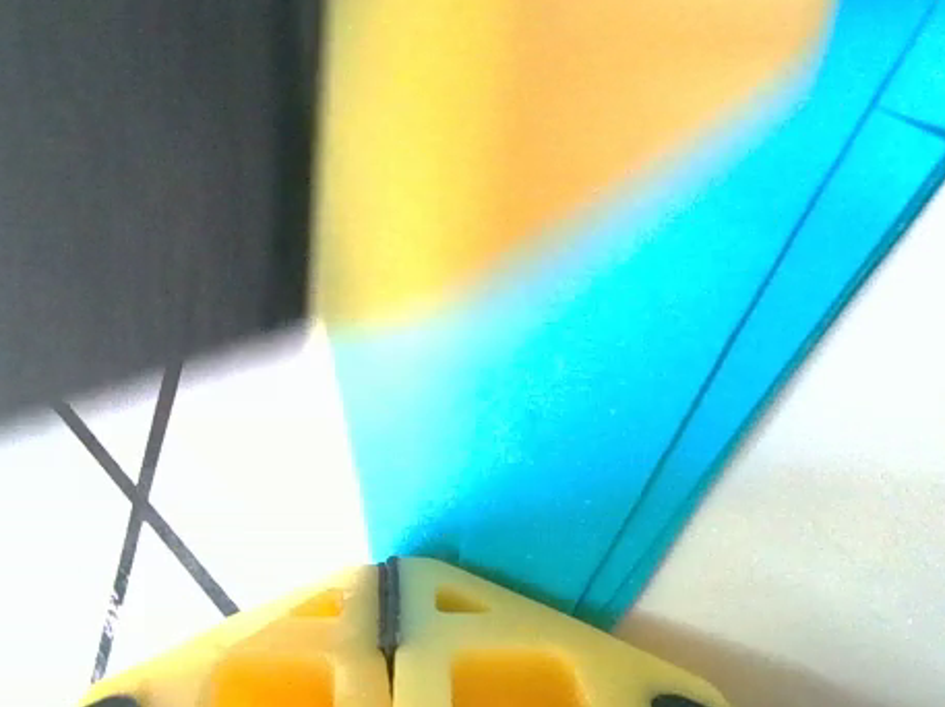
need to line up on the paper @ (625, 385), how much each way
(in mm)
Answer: right by 20 millimetres, then up by 34 millimetres
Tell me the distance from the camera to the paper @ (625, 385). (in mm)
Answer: 73 millimetres
